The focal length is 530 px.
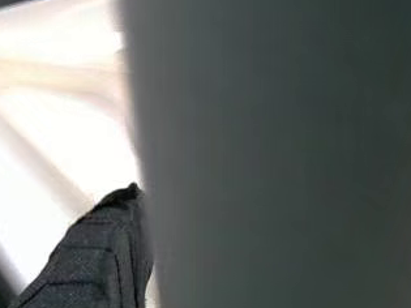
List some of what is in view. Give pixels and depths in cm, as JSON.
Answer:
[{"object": "leg", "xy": [323, 106], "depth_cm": 4.3}]

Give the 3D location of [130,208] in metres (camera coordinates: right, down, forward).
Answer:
(-0.012, 0.009, 0.090)

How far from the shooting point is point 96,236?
0.264 feet

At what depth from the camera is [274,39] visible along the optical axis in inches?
1.65

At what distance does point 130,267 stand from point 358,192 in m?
0.047

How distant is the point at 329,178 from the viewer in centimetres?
4.6

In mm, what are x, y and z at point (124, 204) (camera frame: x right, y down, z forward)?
(-14, 9, 91)

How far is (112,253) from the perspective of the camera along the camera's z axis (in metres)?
0.077

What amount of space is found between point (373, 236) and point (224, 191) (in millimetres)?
14

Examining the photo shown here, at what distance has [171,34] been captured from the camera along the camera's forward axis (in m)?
0.046

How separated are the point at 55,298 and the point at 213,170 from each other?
1.30 inches

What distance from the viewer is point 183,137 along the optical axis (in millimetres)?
50

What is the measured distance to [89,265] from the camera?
0.074 m

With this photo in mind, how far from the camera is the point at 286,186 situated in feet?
0.155
